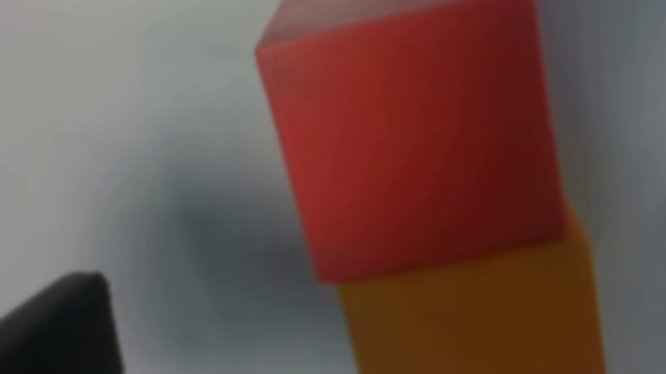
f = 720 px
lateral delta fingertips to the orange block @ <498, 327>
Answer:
right 15 mm
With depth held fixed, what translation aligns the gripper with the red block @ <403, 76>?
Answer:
left 1 mm; up 40 mm
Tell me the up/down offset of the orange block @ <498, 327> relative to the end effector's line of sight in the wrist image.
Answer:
down 4 mm
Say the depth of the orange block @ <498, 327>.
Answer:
about 119 mm
